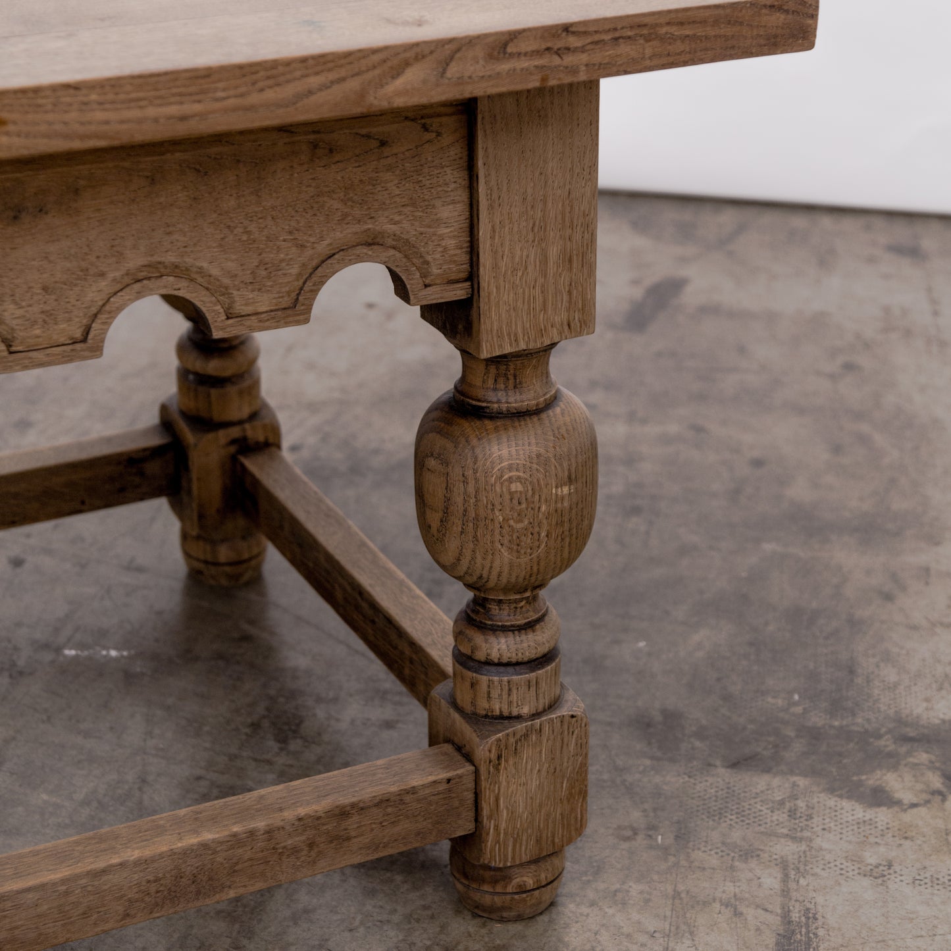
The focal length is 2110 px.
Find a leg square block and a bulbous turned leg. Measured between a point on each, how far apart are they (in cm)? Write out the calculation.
Leg square block: at (520, 777), depth ≈ 158.7 cm
Bulbous turned leg: at (506, 623), depth ≈ 156.9 cm
Difference across the image ≈ 11.8 cm
Depth difference = 158.7 - 156.9 = 1.8 cm
Distance = sqrt(difference across the image^2 + depth difference^2) = sqrt(11.8^2 + 1.8^2) = 11.9 cm
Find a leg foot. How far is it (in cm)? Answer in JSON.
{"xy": [507, 886], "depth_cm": 163.0}
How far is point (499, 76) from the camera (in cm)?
132.1
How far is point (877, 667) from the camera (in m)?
1.973
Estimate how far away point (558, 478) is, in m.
1.510
